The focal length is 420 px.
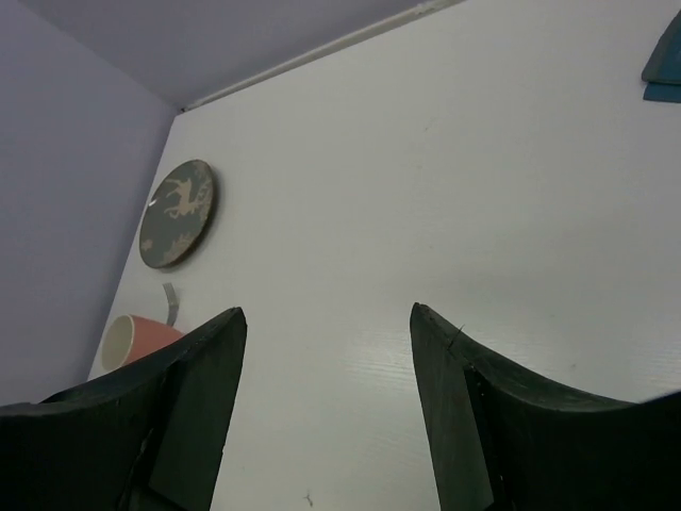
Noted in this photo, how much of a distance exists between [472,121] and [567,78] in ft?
0.33

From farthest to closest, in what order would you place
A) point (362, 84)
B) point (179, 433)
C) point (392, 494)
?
1. point (362, 84)
2. point (392, 494)
3. point (179, 433)

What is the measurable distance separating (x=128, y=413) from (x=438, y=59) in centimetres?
56.6

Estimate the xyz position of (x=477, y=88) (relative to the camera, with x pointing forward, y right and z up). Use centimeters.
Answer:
(48.2, 15.6, 19.6)

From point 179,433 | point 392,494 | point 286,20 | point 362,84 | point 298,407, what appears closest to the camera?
point 179,433

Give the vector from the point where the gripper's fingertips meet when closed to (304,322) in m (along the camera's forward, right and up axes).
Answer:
(0.365, -0.041, -0.058)

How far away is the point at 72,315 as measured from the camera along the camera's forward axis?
796mm

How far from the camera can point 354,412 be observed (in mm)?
435

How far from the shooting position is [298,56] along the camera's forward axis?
73.9cm

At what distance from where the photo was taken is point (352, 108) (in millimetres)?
598

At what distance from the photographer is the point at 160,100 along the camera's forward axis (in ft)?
3.09

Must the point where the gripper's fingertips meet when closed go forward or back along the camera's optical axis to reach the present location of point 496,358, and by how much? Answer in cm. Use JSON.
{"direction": "back", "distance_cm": 5.4}

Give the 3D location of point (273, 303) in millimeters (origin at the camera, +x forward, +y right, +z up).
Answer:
(557, -90, -60)

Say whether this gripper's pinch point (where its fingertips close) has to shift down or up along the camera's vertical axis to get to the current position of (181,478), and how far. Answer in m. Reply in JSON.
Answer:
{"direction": "down", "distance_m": 0.028}

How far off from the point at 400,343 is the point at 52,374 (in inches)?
27.36

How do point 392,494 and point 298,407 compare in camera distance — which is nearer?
point 392,494

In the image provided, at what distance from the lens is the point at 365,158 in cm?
54.8

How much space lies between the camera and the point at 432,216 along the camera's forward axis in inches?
18.01

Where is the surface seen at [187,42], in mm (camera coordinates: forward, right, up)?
(772, -287, 401)

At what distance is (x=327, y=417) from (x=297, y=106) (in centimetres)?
47.8

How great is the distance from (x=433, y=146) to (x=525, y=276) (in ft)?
0.63

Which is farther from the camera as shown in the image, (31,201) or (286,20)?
(31,201)

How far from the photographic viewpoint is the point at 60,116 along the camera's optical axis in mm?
783

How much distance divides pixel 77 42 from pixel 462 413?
1.01 meters

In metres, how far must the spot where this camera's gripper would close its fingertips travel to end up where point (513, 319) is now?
0.28

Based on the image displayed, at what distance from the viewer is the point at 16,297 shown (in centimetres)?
72.7

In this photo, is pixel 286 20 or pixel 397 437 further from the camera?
pixel 286 20
